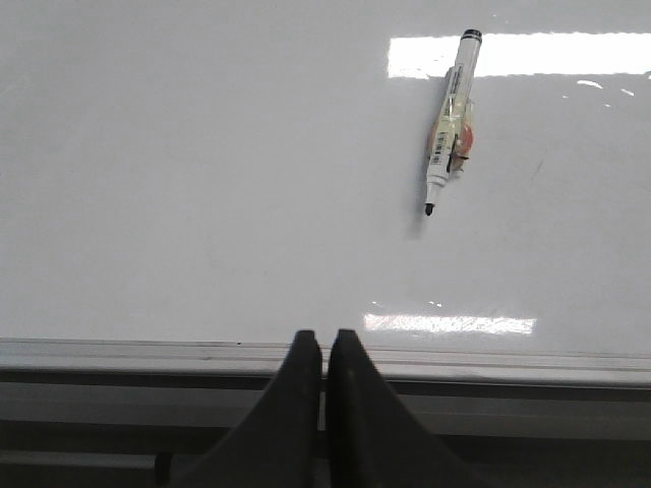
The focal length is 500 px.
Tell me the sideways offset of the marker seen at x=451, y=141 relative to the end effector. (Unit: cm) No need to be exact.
right 9 cm
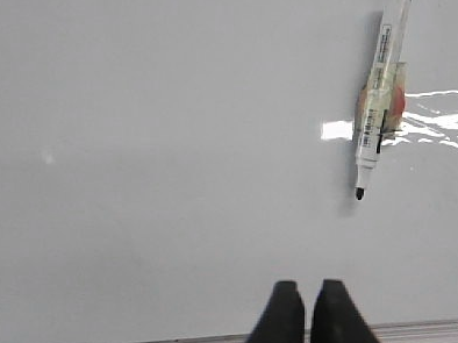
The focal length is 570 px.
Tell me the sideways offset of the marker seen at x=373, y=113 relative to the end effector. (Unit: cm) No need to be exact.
right 4 cm
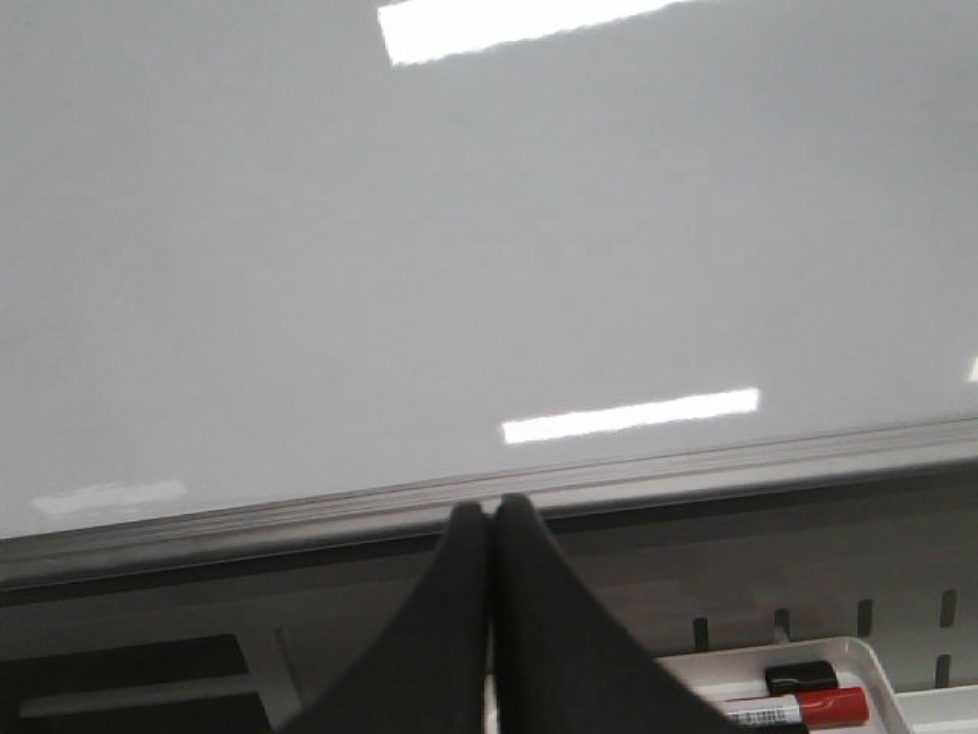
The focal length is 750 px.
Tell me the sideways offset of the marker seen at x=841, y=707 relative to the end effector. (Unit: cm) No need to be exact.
right 16 cm
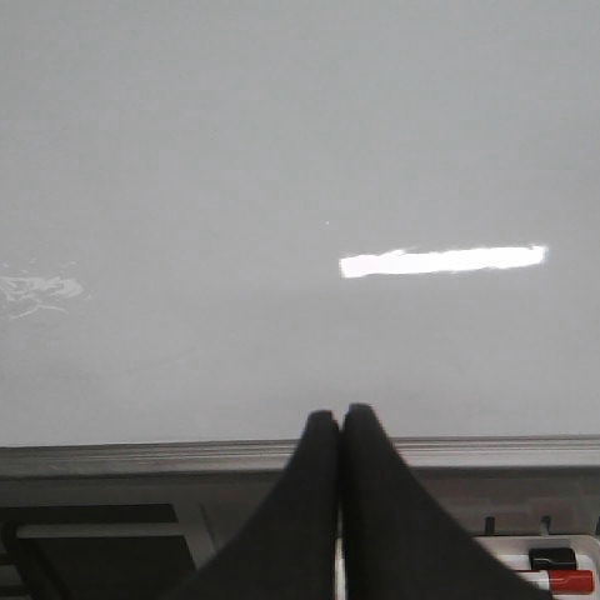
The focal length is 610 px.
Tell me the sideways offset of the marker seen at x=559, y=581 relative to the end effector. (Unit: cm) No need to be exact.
right 15 cm
